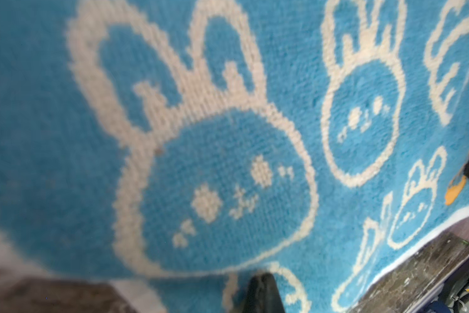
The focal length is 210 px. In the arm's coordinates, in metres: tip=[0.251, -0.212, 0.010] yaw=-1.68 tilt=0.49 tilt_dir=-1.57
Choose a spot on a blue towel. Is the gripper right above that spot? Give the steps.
Blue towel: pixel (212, 131)
Spot straight below the gripper: (259, 288)
Offset right in the picture ~ -0.016 m
Offset up in the picture ~ 0.069 m
Picture right, in the arm's axes = (cos(yaw), sin(yaw)) = (cos(-1.68), sin(-1.68)) = (-0.109, -0.994)
Picture up, in the arm's axes = (-sin(yaw), cos(yaw)) = (0.994, -0.109)
Move = offset right * picture right + offset up * picture up = -0.016 * (-0.109, -0.994) + 0.069 * (0.994, -0.109) = (0.070, 0.008) m
Goal = tip + move = (0.251, -0.212) + (0.070, 0.008) = (0.321, -0.204) m
Distance to move = sqrt(0.070**2 + 0.008**2) = 0.070 m
Lined up (within 0.02 m)? 0.070 >= 0.02, so no
